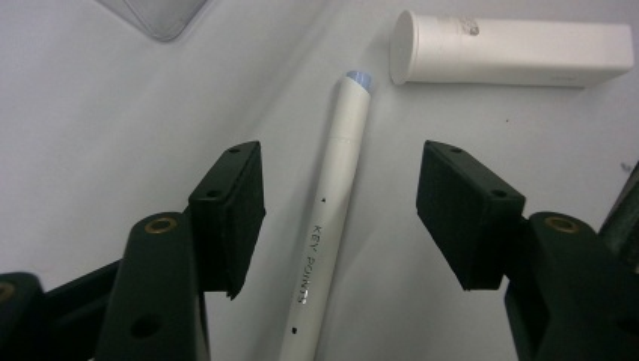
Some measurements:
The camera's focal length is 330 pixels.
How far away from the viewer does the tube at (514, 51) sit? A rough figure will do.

5 inches

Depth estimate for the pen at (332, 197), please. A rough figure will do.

5 inches

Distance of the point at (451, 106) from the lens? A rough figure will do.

6 inches

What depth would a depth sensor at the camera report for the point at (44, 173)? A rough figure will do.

5 inches

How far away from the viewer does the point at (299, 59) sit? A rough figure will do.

5 inches

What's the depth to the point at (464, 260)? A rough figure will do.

3 inches

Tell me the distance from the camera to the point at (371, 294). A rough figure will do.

5 inches

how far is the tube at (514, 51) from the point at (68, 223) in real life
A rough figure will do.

7 inches

